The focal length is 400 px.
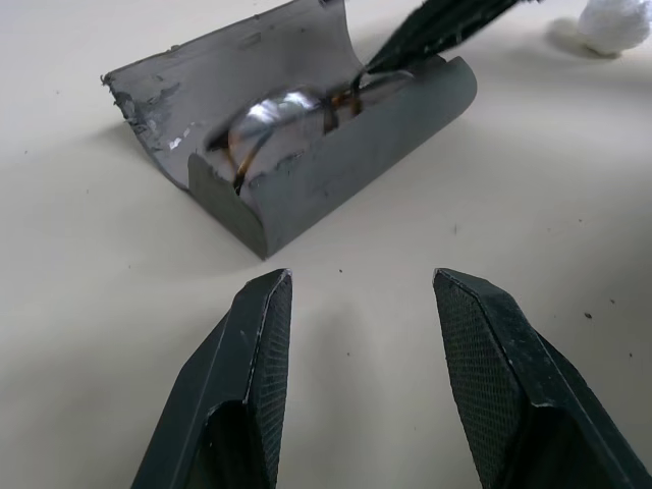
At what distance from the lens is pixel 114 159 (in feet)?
0.631

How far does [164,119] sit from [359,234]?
0.342 feet

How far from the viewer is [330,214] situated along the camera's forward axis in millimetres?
173

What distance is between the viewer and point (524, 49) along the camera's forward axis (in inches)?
10.88

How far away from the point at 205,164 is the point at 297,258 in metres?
0.051

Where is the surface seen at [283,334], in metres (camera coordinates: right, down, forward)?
(-0.010, 0.021, 0.095)

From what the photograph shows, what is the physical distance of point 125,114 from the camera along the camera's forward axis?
175mm

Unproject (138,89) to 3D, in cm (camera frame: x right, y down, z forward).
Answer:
(-8.2, -6.9, 17.3)

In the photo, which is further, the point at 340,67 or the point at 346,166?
the point at 340,67

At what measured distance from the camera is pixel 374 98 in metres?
0.193

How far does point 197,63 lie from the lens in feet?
0.623

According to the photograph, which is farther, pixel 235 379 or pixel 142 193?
pixel 142 193

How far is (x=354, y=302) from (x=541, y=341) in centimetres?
8.0

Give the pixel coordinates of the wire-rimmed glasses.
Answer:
(286, 119)

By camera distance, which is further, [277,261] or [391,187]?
[391,187]

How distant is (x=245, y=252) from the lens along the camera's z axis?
159mm

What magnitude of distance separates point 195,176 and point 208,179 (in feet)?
0.041

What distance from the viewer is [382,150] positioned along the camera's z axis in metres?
0.182
